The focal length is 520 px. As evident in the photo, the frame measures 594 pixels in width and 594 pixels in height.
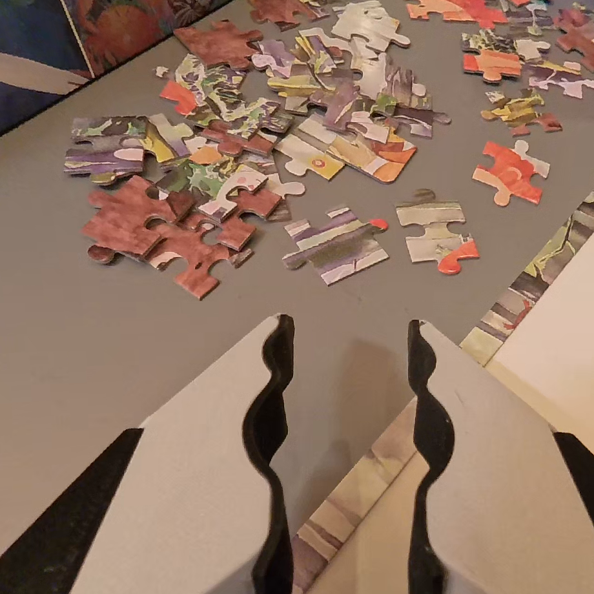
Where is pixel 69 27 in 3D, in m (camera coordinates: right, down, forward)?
(-0.094, -0.109, 0.257)

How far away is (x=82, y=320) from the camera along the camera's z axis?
0.648ft

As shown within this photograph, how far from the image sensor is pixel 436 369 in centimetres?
10.9

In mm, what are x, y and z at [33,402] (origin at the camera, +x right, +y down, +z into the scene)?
(-84, 37, 178)

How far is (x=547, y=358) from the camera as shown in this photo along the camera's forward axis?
0.195 metres

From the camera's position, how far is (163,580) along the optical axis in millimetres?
66

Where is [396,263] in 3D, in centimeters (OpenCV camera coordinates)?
(4.3, -1.1, 22.1)

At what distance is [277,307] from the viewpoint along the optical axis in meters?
0.205

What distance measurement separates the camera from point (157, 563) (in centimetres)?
6.9

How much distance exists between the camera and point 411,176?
0.828ft

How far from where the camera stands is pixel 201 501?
78 millimetres

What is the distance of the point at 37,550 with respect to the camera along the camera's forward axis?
72 mm
